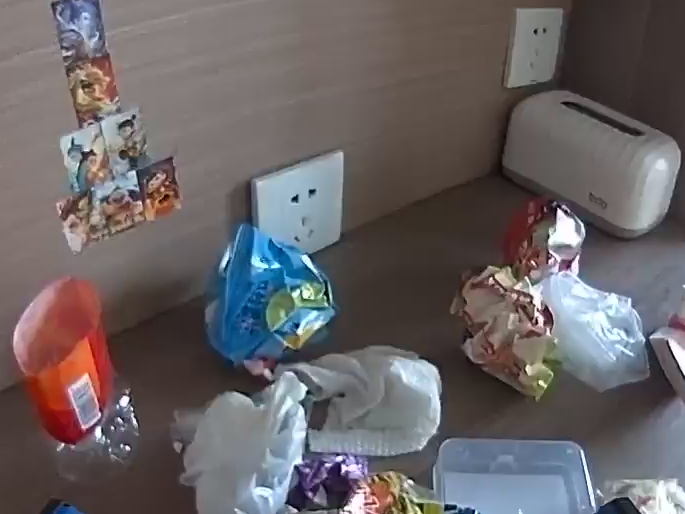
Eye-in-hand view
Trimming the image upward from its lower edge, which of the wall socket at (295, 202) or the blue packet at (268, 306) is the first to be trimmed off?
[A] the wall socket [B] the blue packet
[B]
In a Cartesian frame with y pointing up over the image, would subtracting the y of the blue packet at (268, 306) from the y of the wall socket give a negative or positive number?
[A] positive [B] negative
[A]
